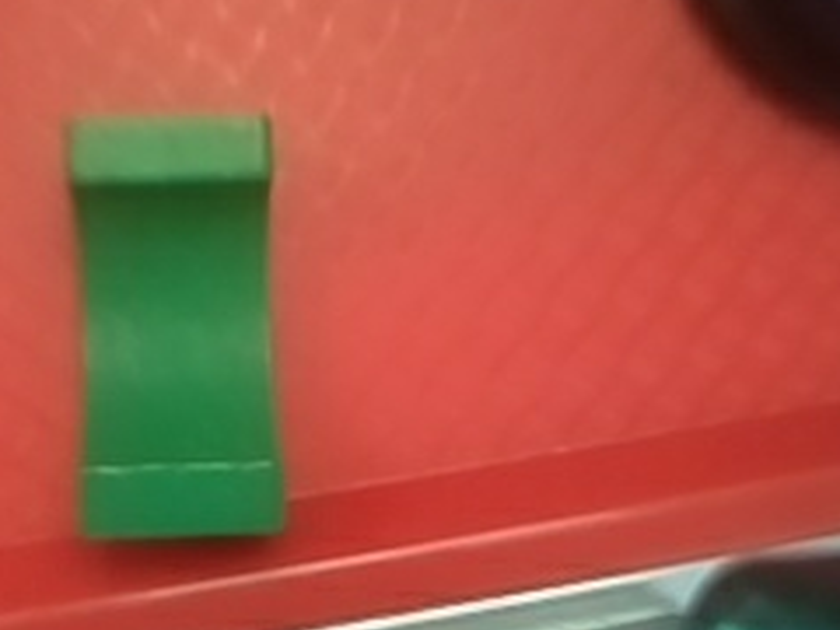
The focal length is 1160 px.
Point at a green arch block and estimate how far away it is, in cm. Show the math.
Position in the image: (176, 330)
Edges: (168, 118), (185, 537)
Apparent size = √((185 - 168)² + (537 - 118)²) = 419 px
Real size ≈ 6.2 cm
Distance from the camera = focal length × real size / apparent size = 1160 × 6.2 / 419 = 17.2 cm
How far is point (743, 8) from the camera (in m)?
0.194
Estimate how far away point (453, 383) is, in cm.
19.8
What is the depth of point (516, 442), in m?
0.198
